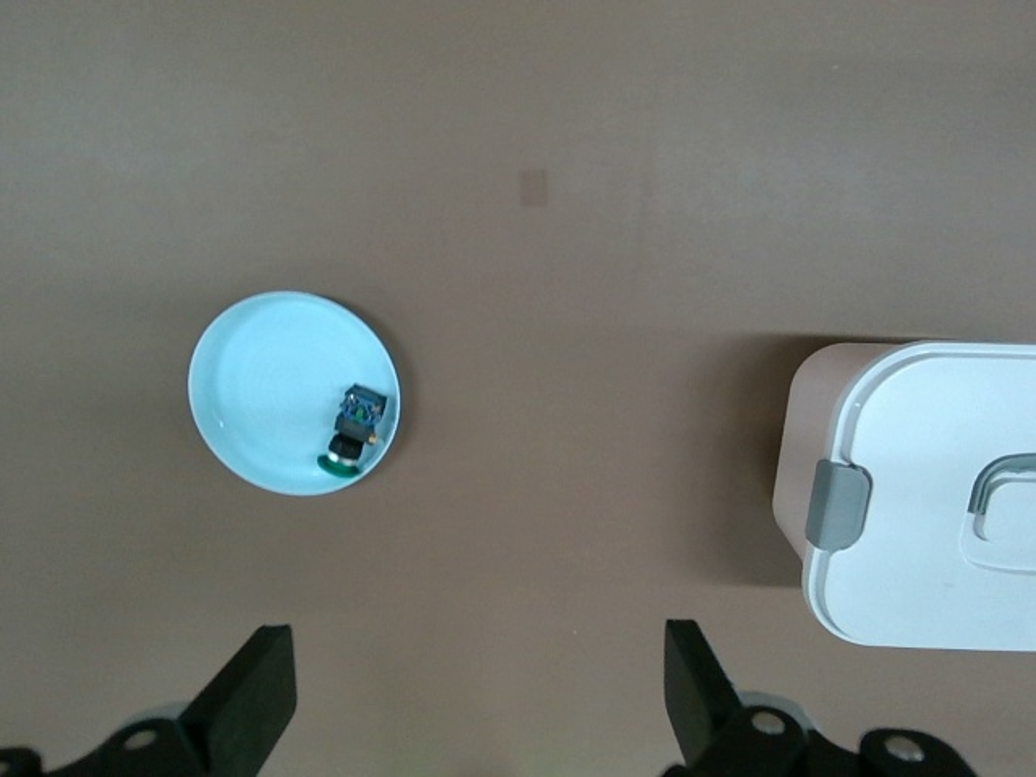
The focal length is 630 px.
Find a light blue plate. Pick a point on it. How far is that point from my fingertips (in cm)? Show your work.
Where the fingertips would meet: pixel (483, 632), depth ≈ 16.4 cm
Light blue plate: pixel (275, 363), depth ≈ 56.1 cm
Forward = object depth - fingertip depth = 56.1 - 16.4 = 39.7 cm
Right of the fingertips ≈ -21.1 cm
Down from the fingertips ≈ -9.1 cm
Straight-line distance = sqrt(forward^2 + right^2 + down^2) = sqrt(39.7^2 + (-21.1)^2 + (-9.1)^2) = 45.9 cm
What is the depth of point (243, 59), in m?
0.498
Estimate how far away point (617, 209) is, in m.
0.534
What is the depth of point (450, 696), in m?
0.657
